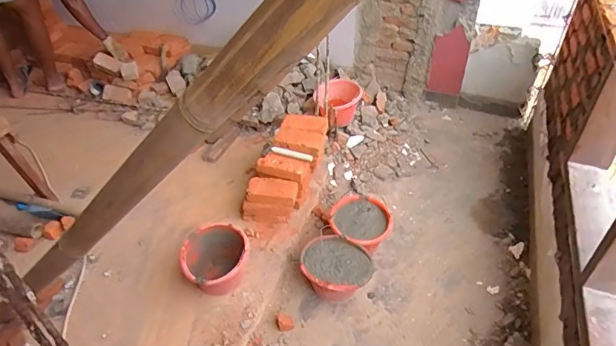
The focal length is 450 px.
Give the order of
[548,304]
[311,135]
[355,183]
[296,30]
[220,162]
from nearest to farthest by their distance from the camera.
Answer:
[296,30]
[548,304]
[311,135]
[355,183]
[220,162]

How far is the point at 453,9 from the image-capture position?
241.4 centimetres

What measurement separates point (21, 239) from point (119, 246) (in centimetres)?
44.1

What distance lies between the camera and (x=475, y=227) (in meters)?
2.00

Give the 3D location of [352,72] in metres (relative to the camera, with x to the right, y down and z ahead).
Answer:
(0.293, -0.656, 2.904)

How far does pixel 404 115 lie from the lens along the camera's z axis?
269.8 centimetres

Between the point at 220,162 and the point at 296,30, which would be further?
the point at 220,162

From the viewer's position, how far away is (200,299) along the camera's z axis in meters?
1.65

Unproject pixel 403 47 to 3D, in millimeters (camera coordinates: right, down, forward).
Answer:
(565, -746, 2639)

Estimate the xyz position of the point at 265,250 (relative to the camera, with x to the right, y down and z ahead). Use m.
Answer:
(-0.174, 0.317, 1.818)

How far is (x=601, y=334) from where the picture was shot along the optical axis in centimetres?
110.0

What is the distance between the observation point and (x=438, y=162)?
7.752ft

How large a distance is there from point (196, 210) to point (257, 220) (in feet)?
1.05

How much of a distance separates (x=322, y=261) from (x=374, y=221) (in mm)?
292

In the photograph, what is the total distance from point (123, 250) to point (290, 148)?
0.81 m

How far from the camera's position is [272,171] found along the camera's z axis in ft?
6.32

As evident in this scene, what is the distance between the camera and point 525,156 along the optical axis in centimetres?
241.8

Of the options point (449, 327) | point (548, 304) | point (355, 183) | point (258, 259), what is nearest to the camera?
point (548, 304)

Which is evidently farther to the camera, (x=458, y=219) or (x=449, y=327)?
(x=458, y=219)

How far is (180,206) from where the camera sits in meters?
2.07

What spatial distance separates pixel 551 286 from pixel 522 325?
22.9 centimetres

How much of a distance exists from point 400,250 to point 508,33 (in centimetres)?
139.6

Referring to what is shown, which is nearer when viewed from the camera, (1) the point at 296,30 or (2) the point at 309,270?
(1) the point at 296,30
